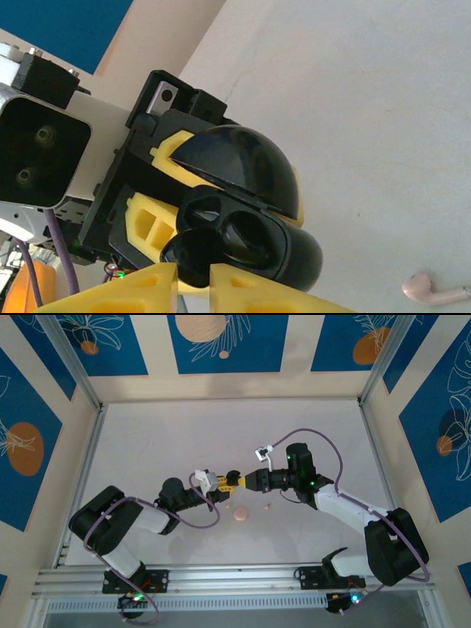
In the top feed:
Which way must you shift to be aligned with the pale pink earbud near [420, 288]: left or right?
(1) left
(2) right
(2) right
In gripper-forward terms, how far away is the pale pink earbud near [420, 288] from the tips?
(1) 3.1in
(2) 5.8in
(1) 3.1in
